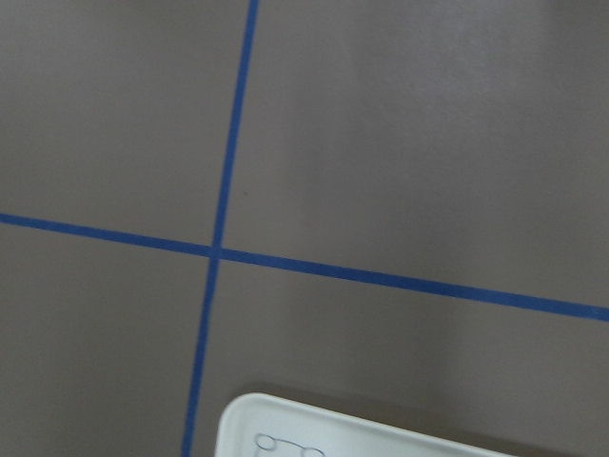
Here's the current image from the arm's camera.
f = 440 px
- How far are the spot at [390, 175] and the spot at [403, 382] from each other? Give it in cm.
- 17.1 centimeters
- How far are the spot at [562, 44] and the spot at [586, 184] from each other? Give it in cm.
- 11.6 centimeters
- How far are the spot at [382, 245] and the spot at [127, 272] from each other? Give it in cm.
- 24.5 centimeters
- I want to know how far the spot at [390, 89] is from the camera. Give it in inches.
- 15.0 inches
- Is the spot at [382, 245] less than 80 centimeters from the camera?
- Yes
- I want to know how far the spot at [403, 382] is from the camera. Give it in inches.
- 14.0 inches
